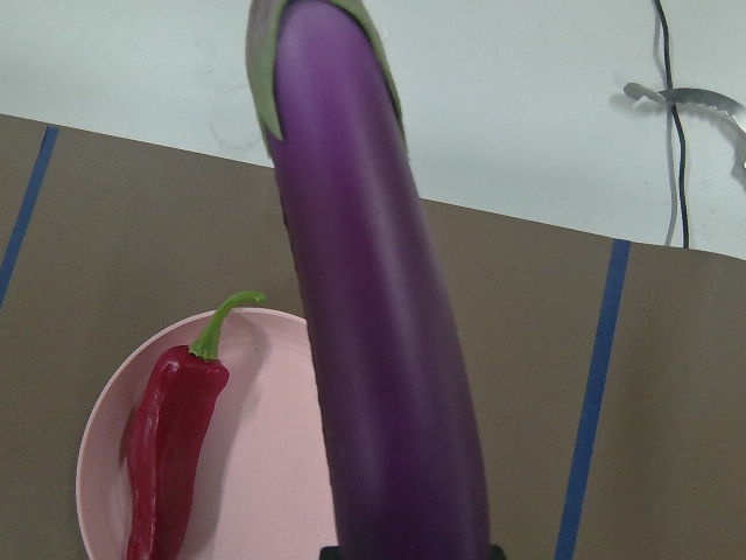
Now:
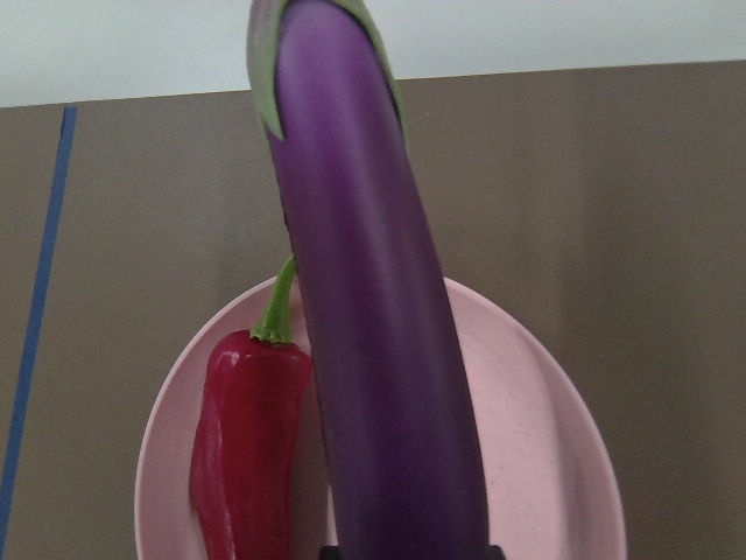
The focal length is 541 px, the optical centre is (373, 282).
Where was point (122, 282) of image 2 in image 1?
[81, 284]
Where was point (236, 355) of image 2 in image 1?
[177, 364]
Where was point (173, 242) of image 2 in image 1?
[129, 260]
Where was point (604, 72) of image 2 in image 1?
[457, 209]
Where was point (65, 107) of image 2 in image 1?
[48, 127]
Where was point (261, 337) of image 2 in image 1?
[197, 354]
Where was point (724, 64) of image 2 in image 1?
[528, 223]
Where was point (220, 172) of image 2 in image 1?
[176, 214]
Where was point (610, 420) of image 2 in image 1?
hidden
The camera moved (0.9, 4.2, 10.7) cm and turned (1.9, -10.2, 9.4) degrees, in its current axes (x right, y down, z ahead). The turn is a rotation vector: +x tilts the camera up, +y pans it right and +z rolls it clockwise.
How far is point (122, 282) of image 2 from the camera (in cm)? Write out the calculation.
Same point in image 1: (81, 284)
Lens distortion: small
Without the rotation = (81, 284) rotated by (-1.9, 10.2, -9.4) degrees = (200, 338)
Disparity in x = 200 - 122 = 78 px
Pixels from centre = 200 - 373 = -173 px
Depth = (focal length * move right - pixels from centre * move ahead) / disparity = (541 * 0.9 - (-173) * 10.7) / 78 = (486.9 - (-1851.1)) / 78 = 2338 / 78 = 30.0 cm
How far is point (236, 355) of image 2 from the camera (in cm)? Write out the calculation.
Same point in image 1: (177, 364)
Lens distortion: small
Without the rotation = (177, 364) rotated by (-1.9, 10.2, -9.4) degrees = (296, 401)
Disparity in x = 296 - 236 = 60 px
Pixels from centre = 296 - 373 = -77 px
Depth = (focal length * move right - pixels from centre * move ahead) / disparity = (541 * 0.9 - (-77) * 10.7) / 60 = (486.9 - (-823.9)) / 60 = 1310.8 / 60 = 21.8 cm
